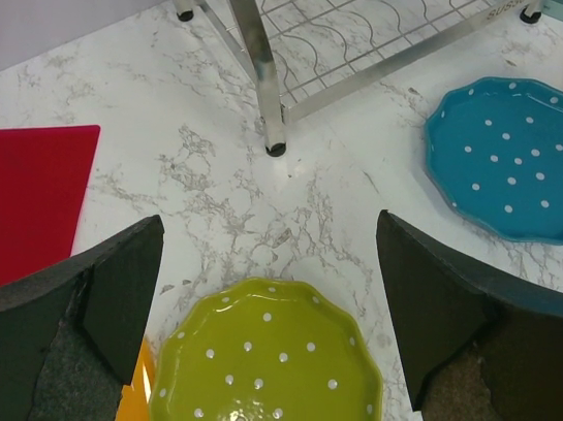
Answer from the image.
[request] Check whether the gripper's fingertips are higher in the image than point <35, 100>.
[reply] no
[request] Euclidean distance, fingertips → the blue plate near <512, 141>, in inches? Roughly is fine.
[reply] approx. 15 in
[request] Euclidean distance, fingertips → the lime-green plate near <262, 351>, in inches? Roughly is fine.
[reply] approx. 10 in
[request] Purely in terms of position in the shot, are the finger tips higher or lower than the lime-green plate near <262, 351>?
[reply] higher
